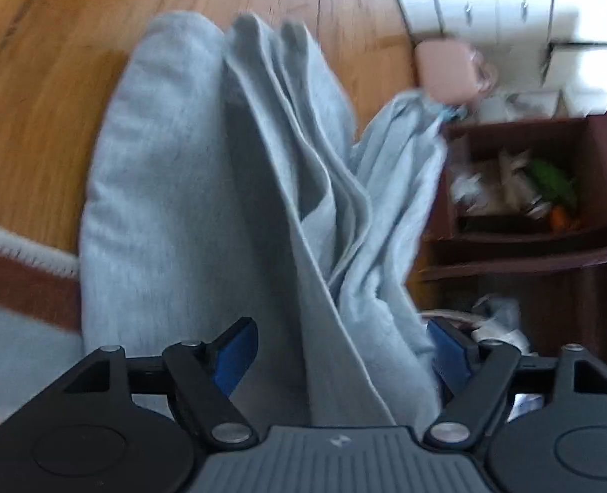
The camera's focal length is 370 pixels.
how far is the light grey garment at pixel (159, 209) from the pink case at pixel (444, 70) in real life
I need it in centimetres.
Approximately 123.4 cm.
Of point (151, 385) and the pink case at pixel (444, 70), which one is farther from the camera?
It's the pink case at pixel (444, 70).
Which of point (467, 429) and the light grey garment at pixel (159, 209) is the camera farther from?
The light grey garment at pixel (159, 209).
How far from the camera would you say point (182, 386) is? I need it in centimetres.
About 8.1 cm from the camera.
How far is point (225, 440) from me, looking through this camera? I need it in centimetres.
The depth is 6.3 cm.
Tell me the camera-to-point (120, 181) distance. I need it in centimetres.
That's 14.3 cm.
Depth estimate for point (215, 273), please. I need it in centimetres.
Estimated at 16.6 cm.
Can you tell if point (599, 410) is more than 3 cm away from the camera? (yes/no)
yes
